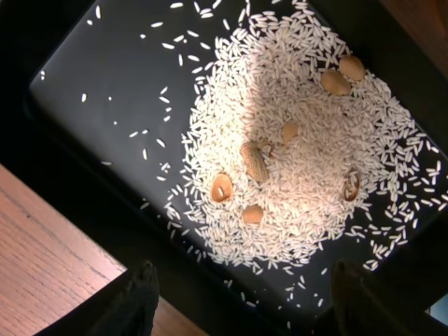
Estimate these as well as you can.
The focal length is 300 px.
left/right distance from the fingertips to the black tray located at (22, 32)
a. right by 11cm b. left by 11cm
b. left by 11cm
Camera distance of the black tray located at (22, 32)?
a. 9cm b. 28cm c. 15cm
c. 15cm
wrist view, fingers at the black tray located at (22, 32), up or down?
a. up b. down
a. up
